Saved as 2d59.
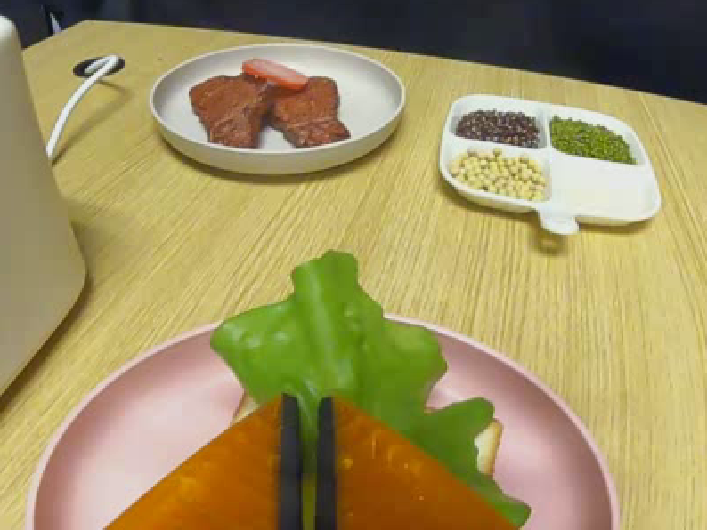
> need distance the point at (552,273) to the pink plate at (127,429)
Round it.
~25 cm
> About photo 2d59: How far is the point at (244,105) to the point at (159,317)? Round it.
~22 cm
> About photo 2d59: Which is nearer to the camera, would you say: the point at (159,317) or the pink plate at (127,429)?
The pink plate at (127,429)
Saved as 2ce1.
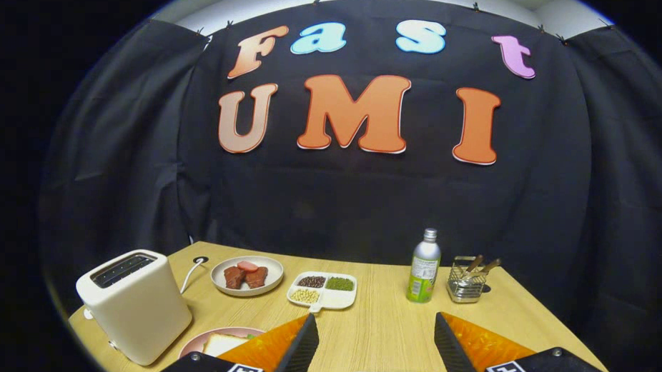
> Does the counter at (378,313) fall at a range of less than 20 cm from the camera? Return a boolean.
False
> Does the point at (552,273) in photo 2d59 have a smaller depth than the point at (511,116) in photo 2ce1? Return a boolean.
True
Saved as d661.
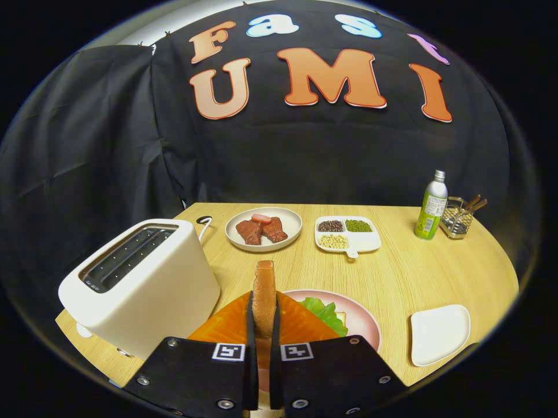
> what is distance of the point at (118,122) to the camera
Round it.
~56 cm
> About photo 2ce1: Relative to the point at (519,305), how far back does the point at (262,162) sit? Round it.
~54 cm
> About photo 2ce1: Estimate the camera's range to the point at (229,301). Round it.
~46 cm
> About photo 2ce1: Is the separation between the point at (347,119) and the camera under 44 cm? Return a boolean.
False
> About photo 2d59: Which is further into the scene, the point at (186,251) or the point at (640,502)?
The point at (186,251)
